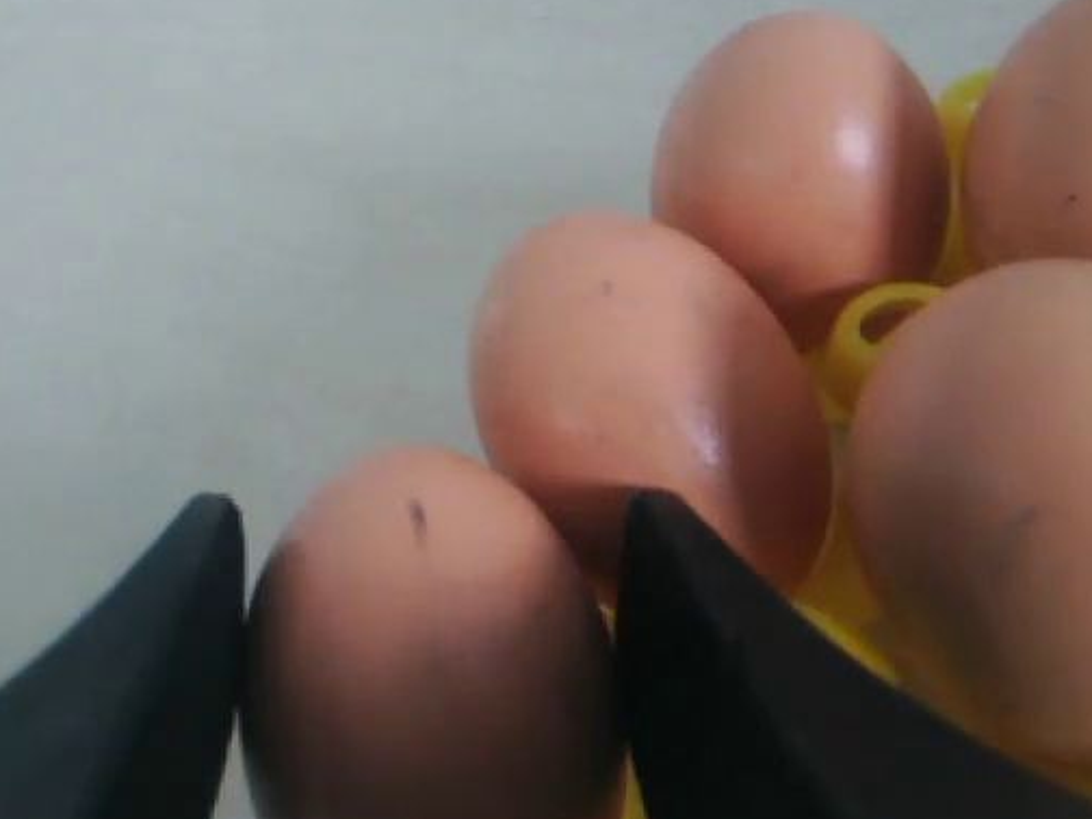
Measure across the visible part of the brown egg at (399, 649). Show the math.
Real size ≈ 3.6 cm
Edge pixels: (250, 649), (607, 649)
Size in the image = 607 − 250 = 357 px
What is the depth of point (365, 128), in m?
0.34
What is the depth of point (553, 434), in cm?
12.4
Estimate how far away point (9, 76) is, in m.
0.54
